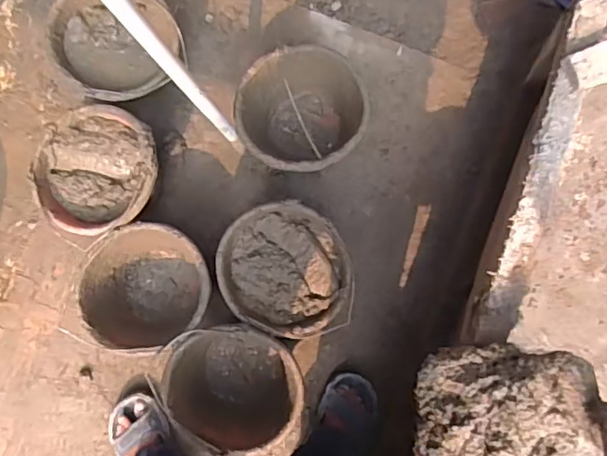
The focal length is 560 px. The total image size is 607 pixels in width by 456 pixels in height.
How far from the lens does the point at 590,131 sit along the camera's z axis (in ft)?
3.576

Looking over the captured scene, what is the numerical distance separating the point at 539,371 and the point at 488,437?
0.341ft

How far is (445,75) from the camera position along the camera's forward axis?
1190mm

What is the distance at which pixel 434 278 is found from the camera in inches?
45.76

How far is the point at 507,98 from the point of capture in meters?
1.178

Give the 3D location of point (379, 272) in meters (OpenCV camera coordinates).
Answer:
(0.161, 0.093, 1.186)

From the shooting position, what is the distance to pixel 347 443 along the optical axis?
1.094m

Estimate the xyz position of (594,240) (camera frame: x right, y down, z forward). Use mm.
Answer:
(582, 24, 1127)

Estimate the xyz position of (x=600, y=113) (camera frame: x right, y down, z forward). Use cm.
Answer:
(56.6, -21.9, 106.7)

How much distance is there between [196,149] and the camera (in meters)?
1.210

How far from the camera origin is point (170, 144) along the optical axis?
1.200 meters

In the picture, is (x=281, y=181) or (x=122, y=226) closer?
(x=122, y=226)

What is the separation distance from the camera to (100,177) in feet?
3.573

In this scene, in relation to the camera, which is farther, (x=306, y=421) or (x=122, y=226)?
(x=306, y=421)

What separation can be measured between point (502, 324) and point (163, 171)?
2.466ft

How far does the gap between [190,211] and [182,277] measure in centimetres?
14.3

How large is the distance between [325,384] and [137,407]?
0.386 metres

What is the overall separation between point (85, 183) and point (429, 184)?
70.3 centimetres

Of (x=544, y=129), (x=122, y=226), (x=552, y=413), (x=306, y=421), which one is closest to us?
(x=552, y=413)

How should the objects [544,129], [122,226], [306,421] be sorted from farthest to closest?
[306,421] > [122,226] > [544,129]

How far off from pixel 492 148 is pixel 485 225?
6.37 inches

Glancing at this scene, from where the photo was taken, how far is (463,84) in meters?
1.193
